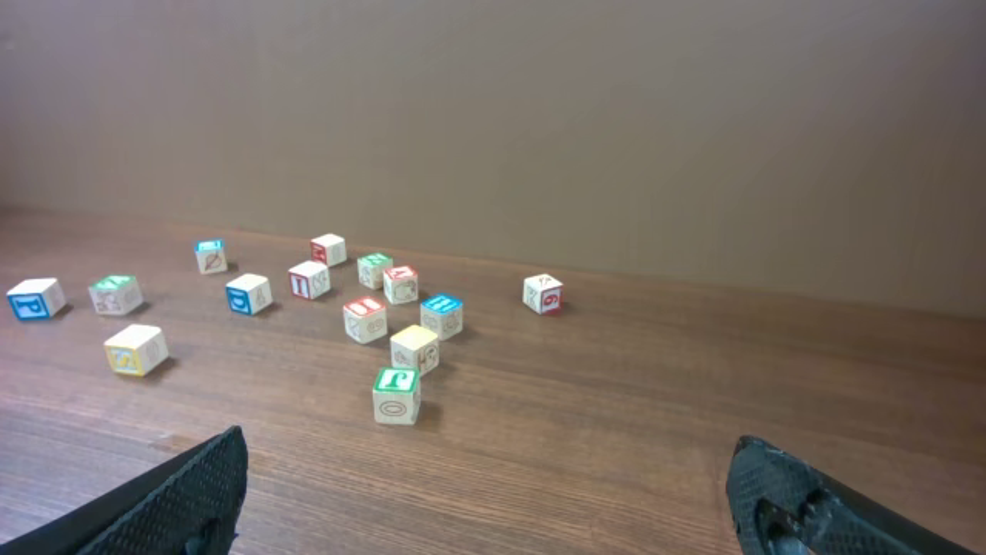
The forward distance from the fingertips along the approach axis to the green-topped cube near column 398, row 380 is 0.23 metres.
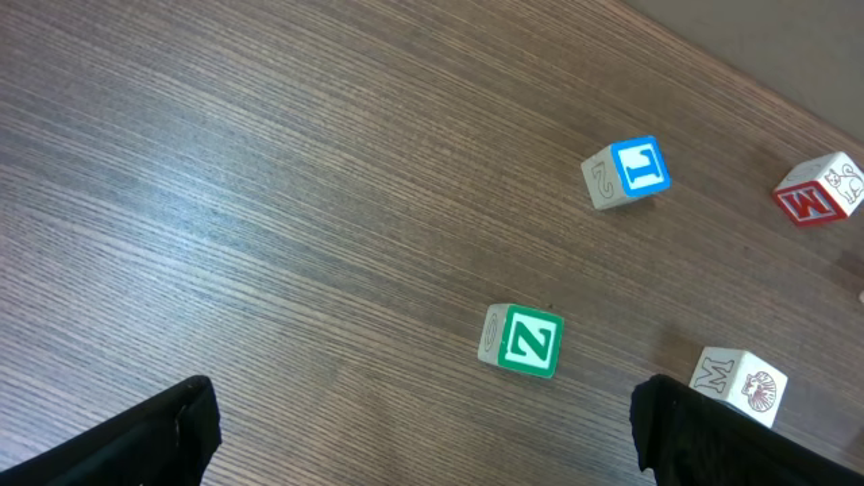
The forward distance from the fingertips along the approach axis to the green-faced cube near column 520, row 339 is 0.10 metres.
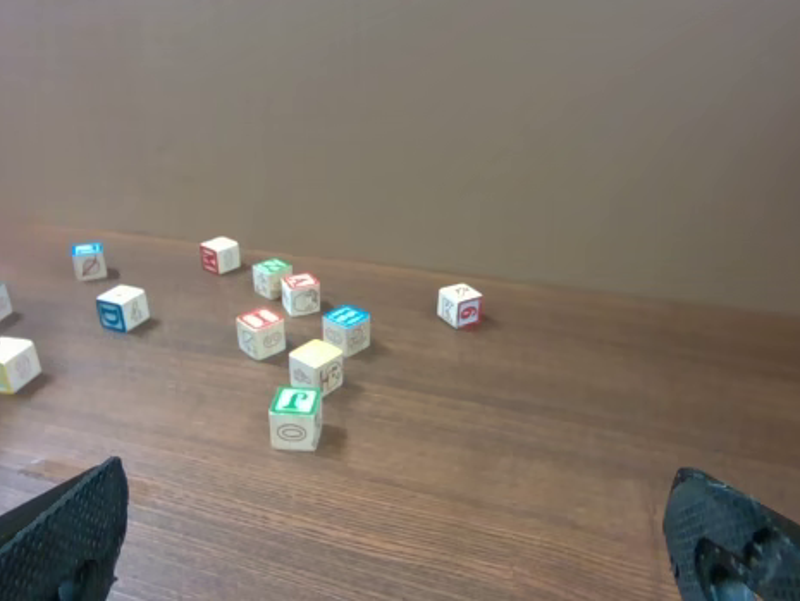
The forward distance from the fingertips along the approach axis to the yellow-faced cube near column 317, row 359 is 0.28 metres.
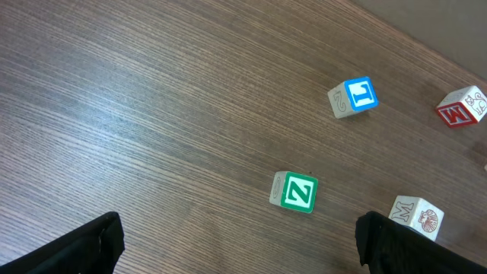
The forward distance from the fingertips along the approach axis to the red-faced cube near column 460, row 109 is 0.18 metres.
